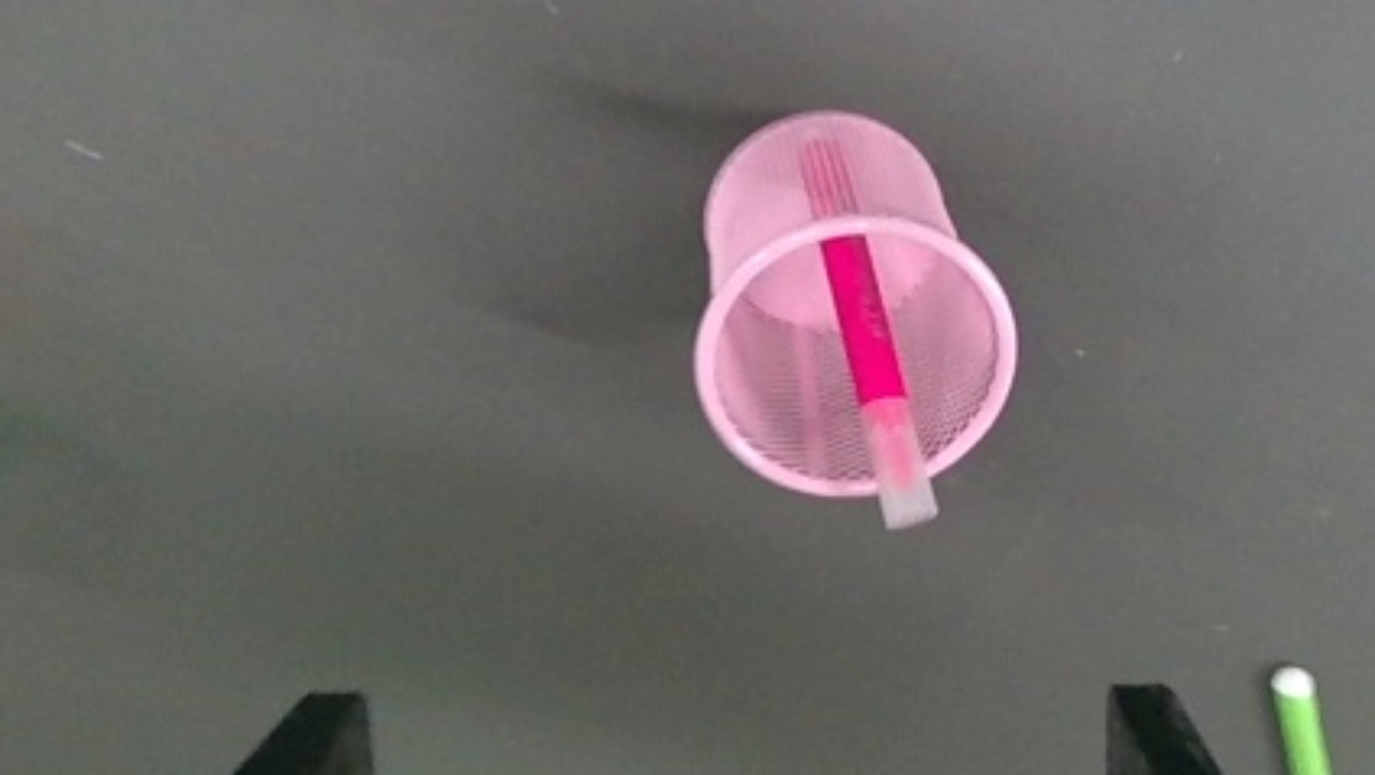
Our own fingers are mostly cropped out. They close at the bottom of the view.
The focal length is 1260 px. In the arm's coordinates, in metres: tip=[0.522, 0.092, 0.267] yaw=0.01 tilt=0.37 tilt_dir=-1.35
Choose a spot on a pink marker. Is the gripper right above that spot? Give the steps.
Pink marker: at (848, 257)
Where the gripper would land: (719, 118)
Error right in the picture ≈ 0.033 m
Error up in the picture ≈ -0.014 m
Picture right, in the arm's axes = (cos(yaw), sin(yaw)) = (cos(0.01), sin(0.01)) = (1.000, 0.010)
Picture up, in the arm's axes = (-sin(yaw), cos(yaw)) = (-0.010, 1.000)
Move = error right * picture right + error up * picture up = 0.033 * (1.000, 0.010) + (-0.014) * (-0.010, 1.000) = (0.033, -0.014) m
New position = tip + move = (0.522, 0.092) + (0.033, -0.014) = (0.555, 0.078) m
Length of the move = sqrt(0.033^2 + (-0.014)^2) = 0.036 m
Lined up (within 0.02 m)? 0.036 >= 0.02, so no
